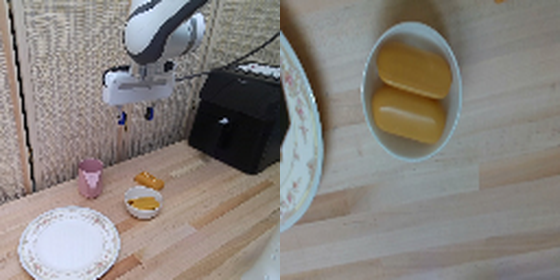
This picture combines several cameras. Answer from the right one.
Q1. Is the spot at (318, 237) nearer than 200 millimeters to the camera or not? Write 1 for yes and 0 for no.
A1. 0

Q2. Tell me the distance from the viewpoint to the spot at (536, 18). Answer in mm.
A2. The depth is 301 millimeters.

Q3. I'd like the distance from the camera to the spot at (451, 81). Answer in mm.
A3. 302 millimeters or so.

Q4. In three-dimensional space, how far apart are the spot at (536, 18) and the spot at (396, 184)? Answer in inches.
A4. I'd say 9.2 inches.

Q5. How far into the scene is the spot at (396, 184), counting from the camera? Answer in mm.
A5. It's 383 millimeters away.

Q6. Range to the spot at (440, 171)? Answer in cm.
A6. That's 37.4 centimeters.

